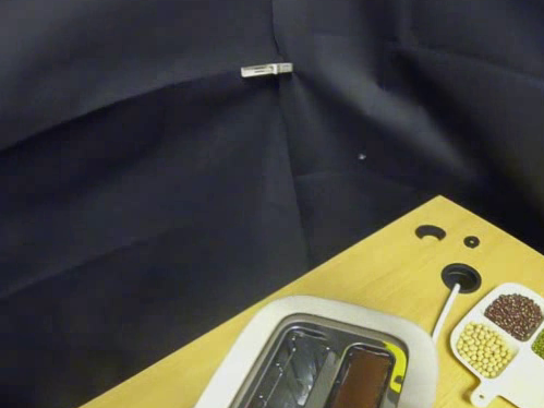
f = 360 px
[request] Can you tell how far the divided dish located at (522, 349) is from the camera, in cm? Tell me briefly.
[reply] 28.4 cm, roughly.
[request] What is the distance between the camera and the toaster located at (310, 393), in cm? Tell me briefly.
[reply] 16.6 cm from the camera.
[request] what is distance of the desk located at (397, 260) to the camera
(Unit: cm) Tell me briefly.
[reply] 46.9 cm or so.
